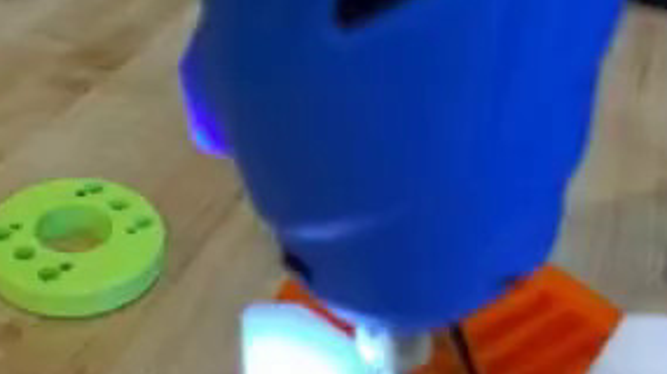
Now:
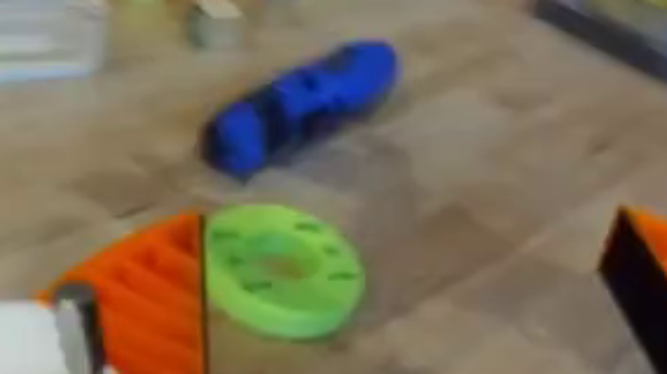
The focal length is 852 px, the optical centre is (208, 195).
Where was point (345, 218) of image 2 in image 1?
[120, 170]
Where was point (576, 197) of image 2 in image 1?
hidden
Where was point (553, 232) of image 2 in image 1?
hidden
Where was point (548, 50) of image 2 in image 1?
out of view
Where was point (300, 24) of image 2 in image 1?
out of view
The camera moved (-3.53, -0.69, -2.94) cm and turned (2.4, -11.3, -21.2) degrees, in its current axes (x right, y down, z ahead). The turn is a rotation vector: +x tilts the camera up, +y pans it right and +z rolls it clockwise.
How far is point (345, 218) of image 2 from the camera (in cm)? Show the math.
Match in image 1: (120, 170)
Lens distortion: small
With the camera's turn undone = (120, 170) rotated by (-2.4, 11.3, 21.2) degrees = (293, 206)
Shift in x = 293 − 345 = -52 px
Pixels from centre = 293 − 208 = 85 px
Depth = (focal length × move right − pixels from centre × move ahead) ÷ shift = (852 × (-3.53) − 85 × (-2.94)) ÷ (-52) = (-3007.56 − (-249.9)) ÷ (-52) = -2757.66 ÷ (-52) = 53.0 cm
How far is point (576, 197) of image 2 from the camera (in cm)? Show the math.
Match in image 1: hidden, so can't triangulate
Depth ≈ 60.6 cm
